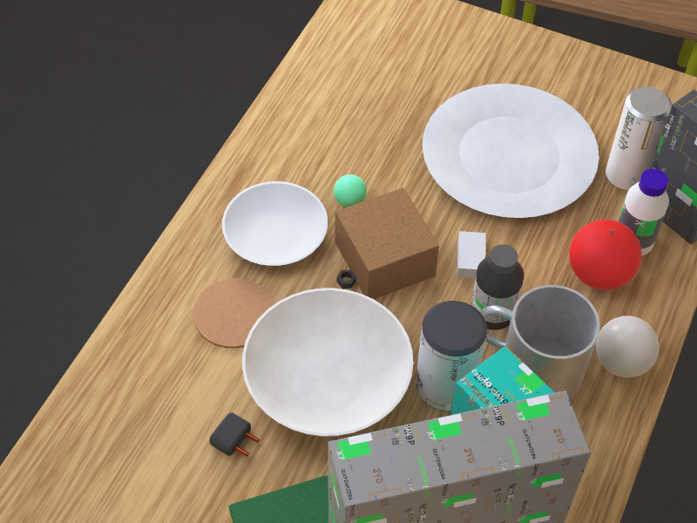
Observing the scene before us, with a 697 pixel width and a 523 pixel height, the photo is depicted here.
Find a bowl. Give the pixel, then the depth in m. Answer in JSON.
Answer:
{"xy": [274, 223], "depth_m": 1.437}

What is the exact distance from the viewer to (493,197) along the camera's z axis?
4.779ft

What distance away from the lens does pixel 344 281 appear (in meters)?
1.38

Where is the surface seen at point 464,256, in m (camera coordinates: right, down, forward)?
(0.134, -0.006, 1.395)

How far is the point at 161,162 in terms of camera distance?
2666mm

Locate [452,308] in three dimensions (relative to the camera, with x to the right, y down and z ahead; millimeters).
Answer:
(106, 47, 1229)

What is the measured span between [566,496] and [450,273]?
451 millimetres

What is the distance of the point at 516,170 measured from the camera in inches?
58.62

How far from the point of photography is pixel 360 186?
1.43 m

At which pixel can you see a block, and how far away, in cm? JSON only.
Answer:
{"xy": [470, 253], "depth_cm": 139.8}

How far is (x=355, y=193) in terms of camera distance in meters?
1.43

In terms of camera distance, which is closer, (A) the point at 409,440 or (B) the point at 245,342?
(A) the point at 409,440

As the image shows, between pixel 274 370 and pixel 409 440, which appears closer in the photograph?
pixel 409 440

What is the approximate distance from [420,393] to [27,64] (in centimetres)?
184.7

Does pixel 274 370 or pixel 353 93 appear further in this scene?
pixel 353 93

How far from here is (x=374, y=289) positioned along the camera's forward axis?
4.476 feet

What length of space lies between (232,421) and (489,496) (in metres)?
0.39

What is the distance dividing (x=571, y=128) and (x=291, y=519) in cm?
63.0

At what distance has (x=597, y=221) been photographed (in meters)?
1.37
